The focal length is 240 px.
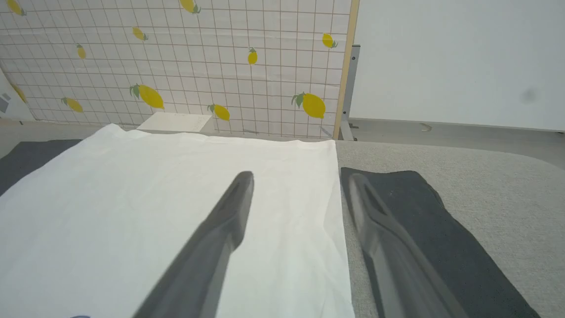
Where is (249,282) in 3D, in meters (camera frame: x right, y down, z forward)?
(-0.024, 0.094, 0.185)

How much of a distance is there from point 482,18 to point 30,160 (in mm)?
1209

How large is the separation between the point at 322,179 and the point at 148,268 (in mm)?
188

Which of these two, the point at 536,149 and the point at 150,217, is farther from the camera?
the point at 536,149

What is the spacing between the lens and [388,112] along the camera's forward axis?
3.318 ft

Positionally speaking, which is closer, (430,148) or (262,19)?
(430,148)

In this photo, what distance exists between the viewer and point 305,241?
213mm

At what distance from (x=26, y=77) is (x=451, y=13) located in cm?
156.2

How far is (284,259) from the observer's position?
200 millimetres

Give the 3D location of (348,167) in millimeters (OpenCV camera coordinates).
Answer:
(85, 11, 308)

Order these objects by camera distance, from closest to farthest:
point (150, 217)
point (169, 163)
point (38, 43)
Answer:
point (150, 217)
point (169, 163)
point (38, 43)

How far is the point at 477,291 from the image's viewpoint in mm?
175

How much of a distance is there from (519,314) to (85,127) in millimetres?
1338

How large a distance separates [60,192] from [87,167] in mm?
46

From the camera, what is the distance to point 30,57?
861 millimetres

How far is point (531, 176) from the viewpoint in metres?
0.303

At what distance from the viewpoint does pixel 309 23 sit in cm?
69.7

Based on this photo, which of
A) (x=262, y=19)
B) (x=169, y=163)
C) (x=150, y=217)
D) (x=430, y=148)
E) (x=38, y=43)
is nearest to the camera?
(x=150, y=217)

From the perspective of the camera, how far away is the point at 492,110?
0.947 meters

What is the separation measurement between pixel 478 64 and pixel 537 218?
87.2cm

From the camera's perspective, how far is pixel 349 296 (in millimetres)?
175

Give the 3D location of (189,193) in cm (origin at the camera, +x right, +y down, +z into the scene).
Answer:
(-9.9, 3.8, 26.4)

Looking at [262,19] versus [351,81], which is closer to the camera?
[262,19]
